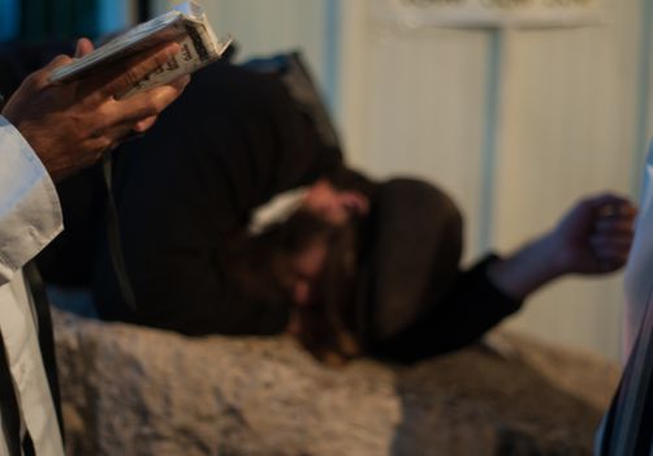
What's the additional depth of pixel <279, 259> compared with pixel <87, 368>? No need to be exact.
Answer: 46 centimeters
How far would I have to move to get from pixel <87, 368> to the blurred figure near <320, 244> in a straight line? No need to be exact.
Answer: 61 centimeters
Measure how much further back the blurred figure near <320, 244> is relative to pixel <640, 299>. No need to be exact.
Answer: 80 centimeters
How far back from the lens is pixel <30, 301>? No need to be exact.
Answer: 201 centimeters
